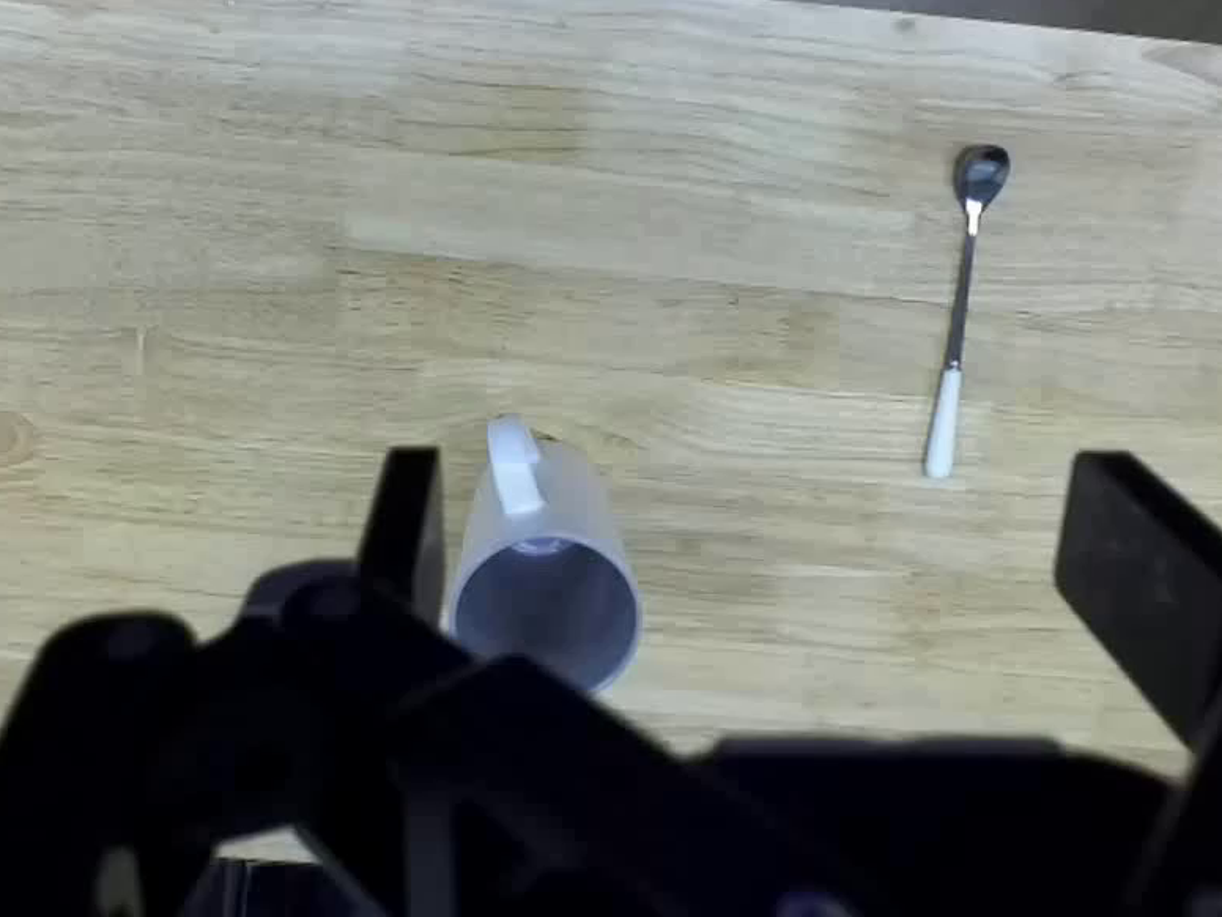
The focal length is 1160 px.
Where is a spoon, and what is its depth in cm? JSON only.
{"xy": [981, 163], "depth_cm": 56.0}
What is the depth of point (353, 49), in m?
0.550
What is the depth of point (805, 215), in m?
0.577
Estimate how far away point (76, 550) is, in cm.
62.8
